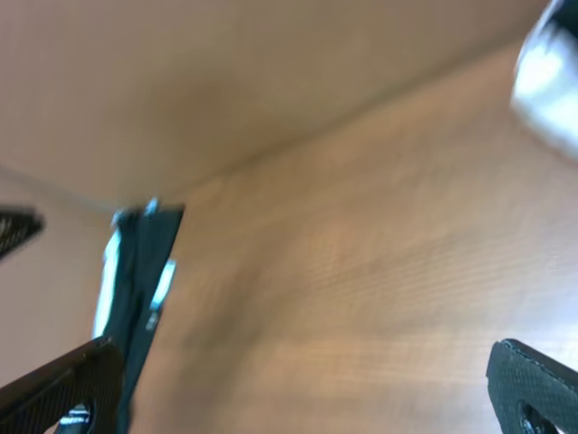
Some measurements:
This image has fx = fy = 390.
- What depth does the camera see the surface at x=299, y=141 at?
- 75.5 cm
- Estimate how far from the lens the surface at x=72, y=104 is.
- 68.6 cm
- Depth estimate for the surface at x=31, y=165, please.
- 90.5 cm
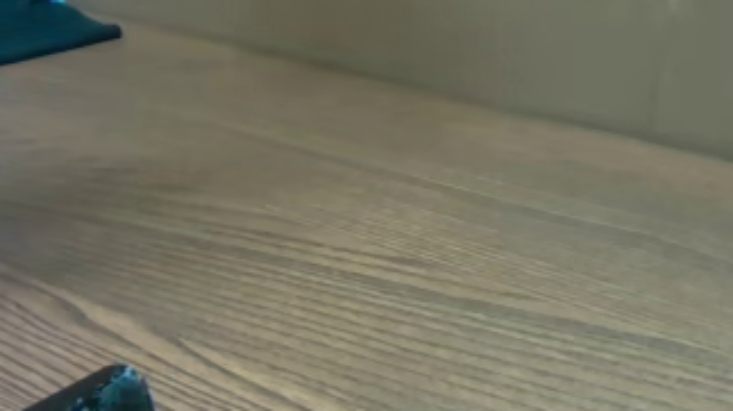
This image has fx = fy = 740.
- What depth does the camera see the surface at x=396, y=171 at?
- 56.5 cm
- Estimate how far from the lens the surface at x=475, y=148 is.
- 59.6 cm
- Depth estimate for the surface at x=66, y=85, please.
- 70.2 cm
